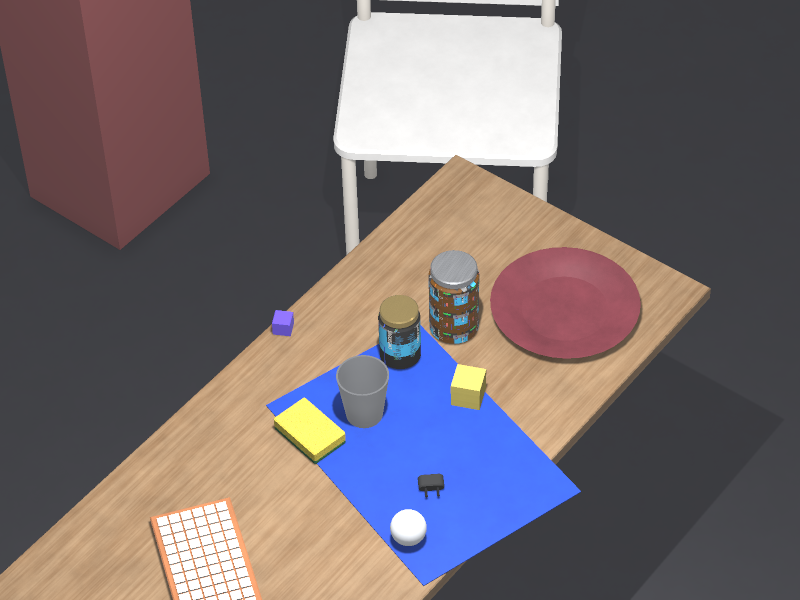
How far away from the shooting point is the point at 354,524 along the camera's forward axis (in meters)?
3.548

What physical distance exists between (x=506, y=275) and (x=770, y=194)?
1260 mm

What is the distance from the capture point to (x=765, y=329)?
468.5 cm

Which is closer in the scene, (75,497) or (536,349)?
(536,349)

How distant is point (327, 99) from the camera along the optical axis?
204.06 inches

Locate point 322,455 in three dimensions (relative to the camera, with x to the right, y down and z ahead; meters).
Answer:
(-0.125, 0.250, 3.626)

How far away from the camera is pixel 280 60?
5276 millimetres

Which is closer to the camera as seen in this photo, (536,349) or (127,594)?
(127,594)

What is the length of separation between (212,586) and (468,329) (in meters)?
0.644

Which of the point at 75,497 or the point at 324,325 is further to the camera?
the point at 75,497

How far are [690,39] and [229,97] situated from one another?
1.089m

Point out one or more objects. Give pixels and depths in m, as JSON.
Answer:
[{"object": "ball", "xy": [408, 527], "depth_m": 3.476}, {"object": "jar", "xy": [453, 297], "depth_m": 3.704}]

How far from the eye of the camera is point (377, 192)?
497.7cm

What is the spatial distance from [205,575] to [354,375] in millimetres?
427

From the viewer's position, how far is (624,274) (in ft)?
12.692

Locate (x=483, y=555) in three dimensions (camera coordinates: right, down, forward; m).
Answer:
(0.160, 0.488, 4.314)

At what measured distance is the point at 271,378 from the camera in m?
3.753

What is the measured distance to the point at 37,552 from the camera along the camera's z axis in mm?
3524
